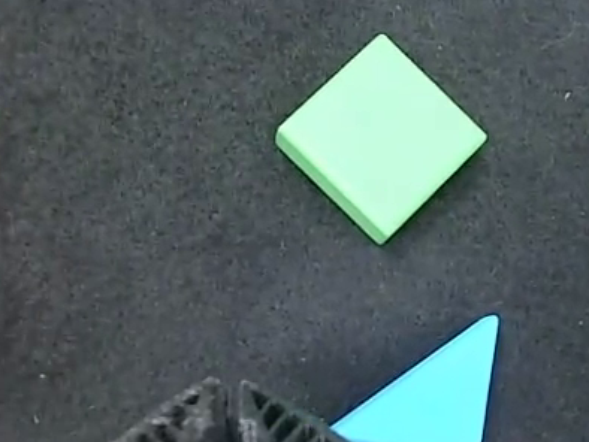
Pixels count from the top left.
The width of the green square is 4 cm.
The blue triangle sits 15 cm from the camera.
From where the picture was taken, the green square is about 16 cm away.
